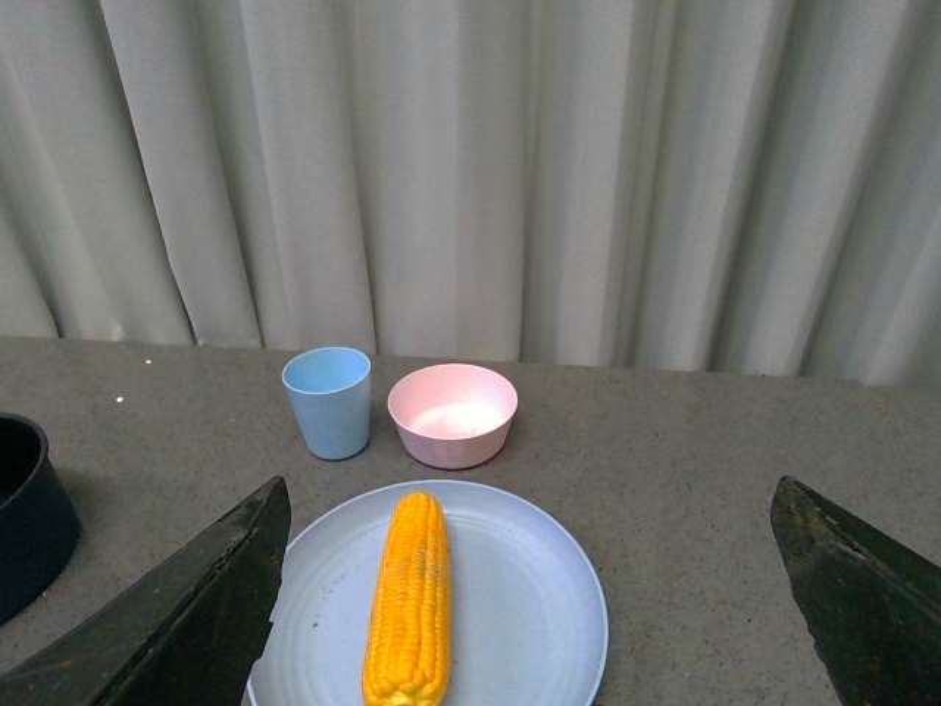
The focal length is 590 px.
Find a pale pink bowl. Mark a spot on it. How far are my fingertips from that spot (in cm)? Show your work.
Where the fingertips would meet: pixel (517, 491), depth: about 10.0 cm
Pale pink bowl: pixel (452, 411), depth: about 58.8 cm
Forward = object depth - fingertip depth = 58.8 - 10.0 = 48.8 cm
Right of the fingertips: about -2.7 cm
Down from the fingertips: about 2.9 cm
Distance = sqrt(forward^2 + right^2 + down^2) = sqrt(48.8^2 + (-2.7)^2 + 2.9^2) = 49.0 cm
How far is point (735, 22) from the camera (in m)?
0.50
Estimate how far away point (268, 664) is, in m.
0.35
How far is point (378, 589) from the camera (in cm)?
36.1
